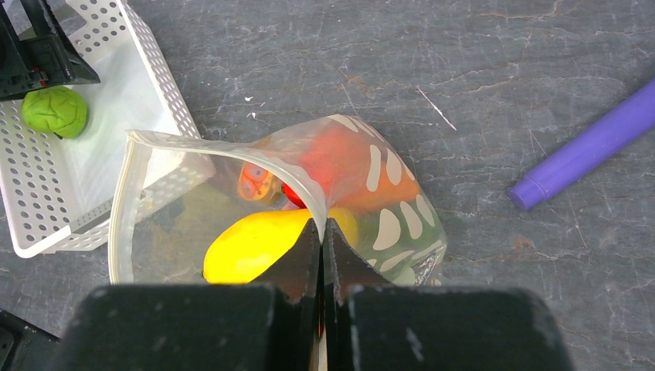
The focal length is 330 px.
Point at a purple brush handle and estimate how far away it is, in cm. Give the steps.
Position in the image: (629, 121)
Edges: (579, 134), (600, 163)
Apparent span = sqrt((600 - 579)^2 + (163 - 134)^2) = 36 px
True span: about 3.2 cm
Distance from the camera = focal length * true span / apparent span = 330 * 3.2 / 36 = 29.3 cm
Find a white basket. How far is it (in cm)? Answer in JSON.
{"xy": [58, 173], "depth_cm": 43.4}
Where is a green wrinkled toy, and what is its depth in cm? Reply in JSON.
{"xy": [53, 110], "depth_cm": 43.1}
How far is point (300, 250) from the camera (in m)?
0.104
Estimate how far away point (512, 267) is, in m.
0.322
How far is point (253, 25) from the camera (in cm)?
45.5
